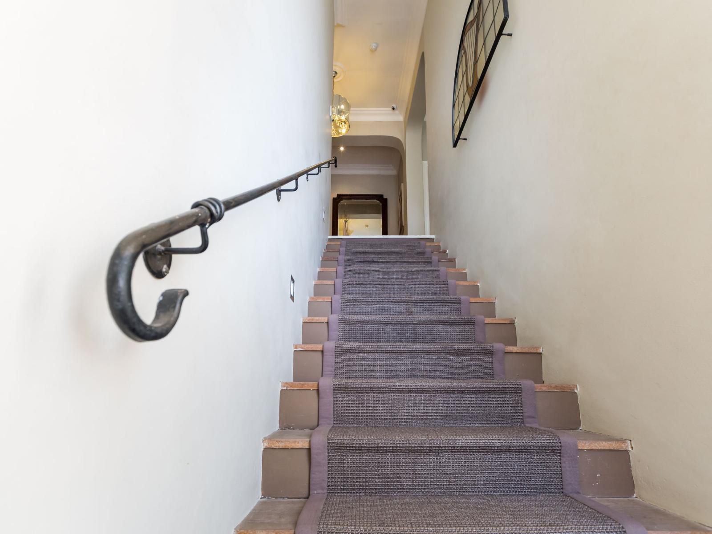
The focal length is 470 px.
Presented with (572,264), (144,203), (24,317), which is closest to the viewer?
(24,317)

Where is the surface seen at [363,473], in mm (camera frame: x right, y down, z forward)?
(24, 665, 1496)

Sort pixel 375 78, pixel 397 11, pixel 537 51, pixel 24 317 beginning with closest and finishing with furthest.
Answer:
pixel 24 317 < pixel 537 51 < pixel 397 11 < pixel 375 78

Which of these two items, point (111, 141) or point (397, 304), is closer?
point (111, 141)

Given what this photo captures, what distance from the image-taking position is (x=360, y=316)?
2531 mm

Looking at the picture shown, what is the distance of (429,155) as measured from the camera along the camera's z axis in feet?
17.9

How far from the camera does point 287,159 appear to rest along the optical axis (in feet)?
6.66

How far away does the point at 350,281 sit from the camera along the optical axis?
10.5ft

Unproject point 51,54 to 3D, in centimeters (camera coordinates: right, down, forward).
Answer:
(-33, -23, 51)

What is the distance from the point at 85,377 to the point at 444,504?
1170 mm

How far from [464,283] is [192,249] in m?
2.66

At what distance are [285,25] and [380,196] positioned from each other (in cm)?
835

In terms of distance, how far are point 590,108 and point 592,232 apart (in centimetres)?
47

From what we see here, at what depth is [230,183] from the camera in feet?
3.87

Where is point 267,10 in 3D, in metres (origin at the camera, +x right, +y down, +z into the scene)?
(-0.31, -0.90, 1.63)

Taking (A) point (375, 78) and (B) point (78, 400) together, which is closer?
(B) point (78, 400)

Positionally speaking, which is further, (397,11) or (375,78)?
(375,78)

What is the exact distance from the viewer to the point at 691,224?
49.3 inches

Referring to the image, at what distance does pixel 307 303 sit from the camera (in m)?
2.72

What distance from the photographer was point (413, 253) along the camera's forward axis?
430 cm

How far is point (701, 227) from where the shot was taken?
1217mm

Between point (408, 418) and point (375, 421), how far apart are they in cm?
13

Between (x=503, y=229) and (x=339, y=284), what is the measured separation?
3.64ft
